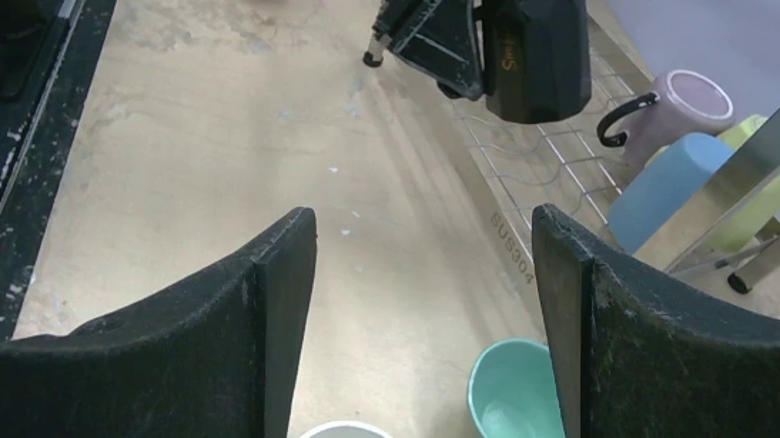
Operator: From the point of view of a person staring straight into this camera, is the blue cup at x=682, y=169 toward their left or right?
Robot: left
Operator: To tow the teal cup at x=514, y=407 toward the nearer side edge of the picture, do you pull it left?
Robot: no
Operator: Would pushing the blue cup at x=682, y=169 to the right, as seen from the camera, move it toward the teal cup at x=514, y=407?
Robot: no
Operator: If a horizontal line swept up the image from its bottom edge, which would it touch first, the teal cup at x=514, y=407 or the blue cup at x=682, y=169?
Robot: the teal cup
